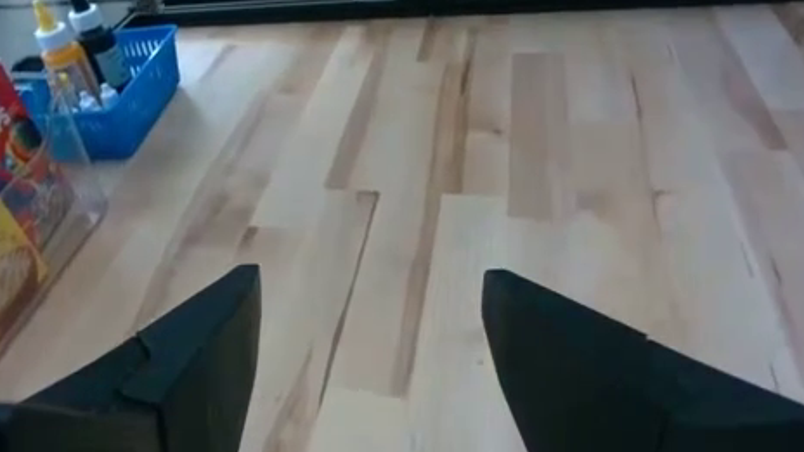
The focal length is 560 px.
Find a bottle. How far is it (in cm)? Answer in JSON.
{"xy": [64, 58], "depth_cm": 48.8}
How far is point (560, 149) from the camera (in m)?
0.405
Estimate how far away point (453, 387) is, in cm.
28.3
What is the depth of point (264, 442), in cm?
27.8
